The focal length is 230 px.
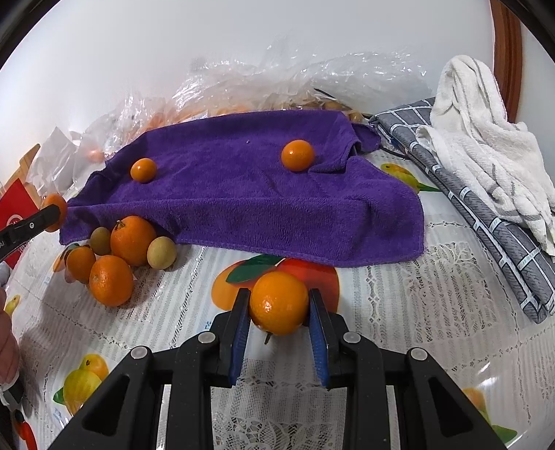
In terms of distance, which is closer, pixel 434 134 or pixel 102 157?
pixel 434 134

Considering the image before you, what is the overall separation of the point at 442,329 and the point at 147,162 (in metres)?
0.331

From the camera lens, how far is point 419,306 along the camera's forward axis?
0.115m

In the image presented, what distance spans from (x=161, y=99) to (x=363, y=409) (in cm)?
52.2

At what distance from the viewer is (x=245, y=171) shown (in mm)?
232

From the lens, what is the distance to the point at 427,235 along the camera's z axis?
155 millimetres

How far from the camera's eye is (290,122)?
0.286 m

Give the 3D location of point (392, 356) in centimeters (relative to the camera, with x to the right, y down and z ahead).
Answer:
(4.3, 4.8, 6.5)

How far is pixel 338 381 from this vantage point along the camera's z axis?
59 millimetres

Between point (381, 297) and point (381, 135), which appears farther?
point (381, 135)

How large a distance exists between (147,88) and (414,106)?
0.539 m

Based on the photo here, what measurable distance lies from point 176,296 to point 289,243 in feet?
0.287

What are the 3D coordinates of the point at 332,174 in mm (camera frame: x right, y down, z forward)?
(52, -49, 206)

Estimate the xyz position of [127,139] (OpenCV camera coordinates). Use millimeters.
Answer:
(-281, -165, 334)

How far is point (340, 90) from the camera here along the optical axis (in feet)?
0.944

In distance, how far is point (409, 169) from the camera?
0.746 feet

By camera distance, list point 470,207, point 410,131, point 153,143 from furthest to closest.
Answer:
point 153,143
point 410,131
point 470,207

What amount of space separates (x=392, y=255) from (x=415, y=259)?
0.84 inches

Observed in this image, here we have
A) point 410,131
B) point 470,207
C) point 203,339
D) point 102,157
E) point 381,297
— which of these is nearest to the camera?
point 203,339

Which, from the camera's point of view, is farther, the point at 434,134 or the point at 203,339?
the point at 434,134

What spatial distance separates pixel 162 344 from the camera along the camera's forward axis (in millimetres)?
115

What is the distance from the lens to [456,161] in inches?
6.38

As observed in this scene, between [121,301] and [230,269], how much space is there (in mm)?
87
